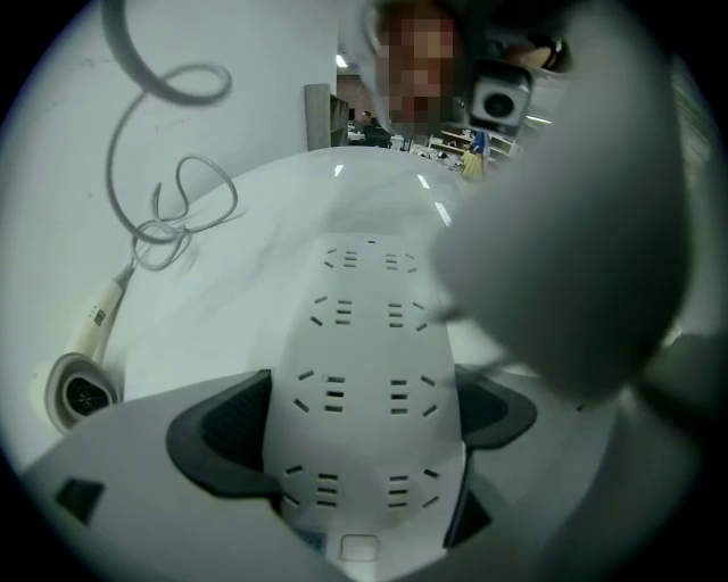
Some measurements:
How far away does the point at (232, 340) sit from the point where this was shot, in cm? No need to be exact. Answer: 10 cm.
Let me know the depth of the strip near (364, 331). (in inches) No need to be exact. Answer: 4 in.
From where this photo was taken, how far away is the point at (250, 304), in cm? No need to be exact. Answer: 12 cm.
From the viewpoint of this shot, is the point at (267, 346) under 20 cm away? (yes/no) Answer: Yes.
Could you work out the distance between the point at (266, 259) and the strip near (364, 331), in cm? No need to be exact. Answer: 12 cm.
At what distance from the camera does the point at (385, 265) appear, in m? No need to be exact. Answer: 0.12 m.
